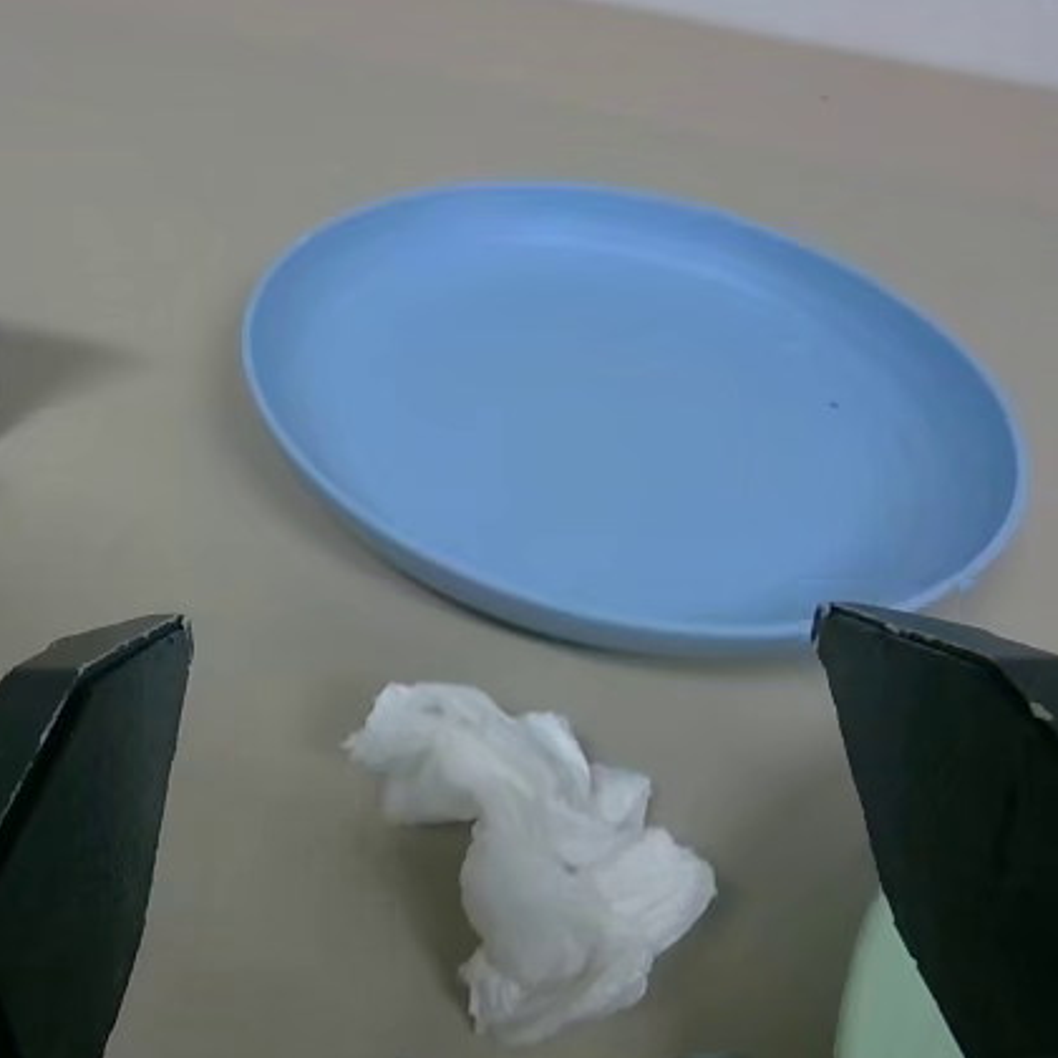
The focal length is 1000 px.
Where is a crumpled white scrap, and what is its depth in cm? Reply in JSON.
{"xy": [532, 850], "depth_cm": 14.3}
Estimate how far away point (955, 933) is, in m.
0.077
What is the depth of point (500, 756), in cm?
15.2
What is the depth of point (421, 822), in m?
0.160
